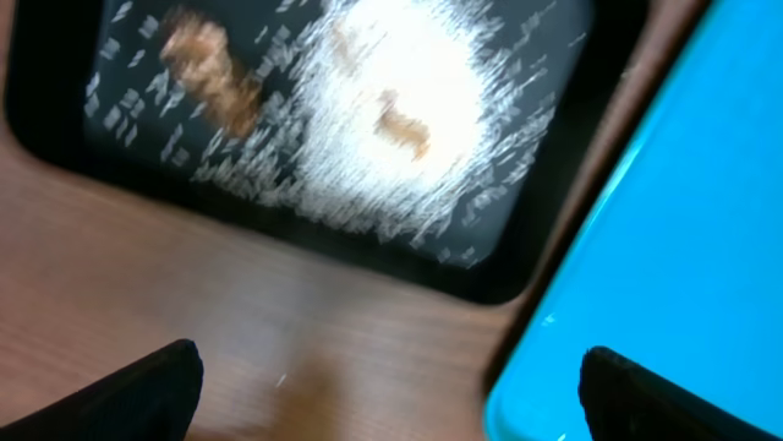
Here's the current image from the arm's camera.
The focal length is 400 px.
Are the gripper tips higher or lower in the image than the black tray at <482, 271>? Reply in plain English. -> The gripper tips are lower in the image.
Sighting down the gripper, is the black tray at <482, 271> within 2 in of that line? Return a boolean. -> False
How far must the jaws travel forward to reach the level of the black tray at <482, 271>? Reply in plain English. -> The axial distance from the jaws to the black tray at <482, 271> is 136 mm.
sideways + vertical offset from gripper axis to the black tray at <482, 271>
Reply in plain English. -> To center the black tray at <482, 271> on the tool axis, the gripper moves 56 mm right and 63 mm down.
